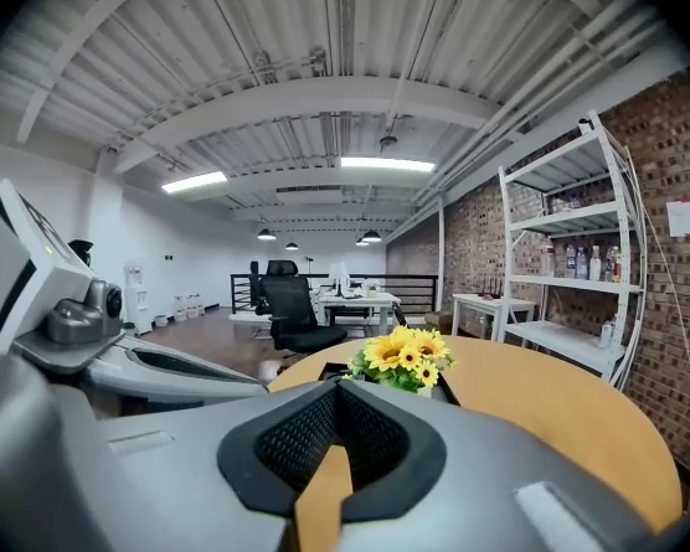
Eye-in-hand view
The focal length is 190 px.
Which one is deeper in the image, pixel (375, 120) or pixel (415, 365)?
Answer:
Pixel (375, 120)
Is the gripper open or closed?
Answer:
It looks open.
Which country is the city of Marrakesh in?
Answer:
Marrakesh is in Morocco.
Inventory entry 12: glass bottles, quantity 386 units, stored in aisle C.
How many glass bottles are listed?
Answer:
The entry lists 386 units of glass bottles.
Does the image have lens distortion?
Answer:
Yes, strong wide-angle distortion.
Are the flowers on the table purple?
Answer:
No, they're yellow.
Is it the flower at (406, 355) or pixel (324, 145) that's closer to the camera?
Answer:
The flower at (406, 355)
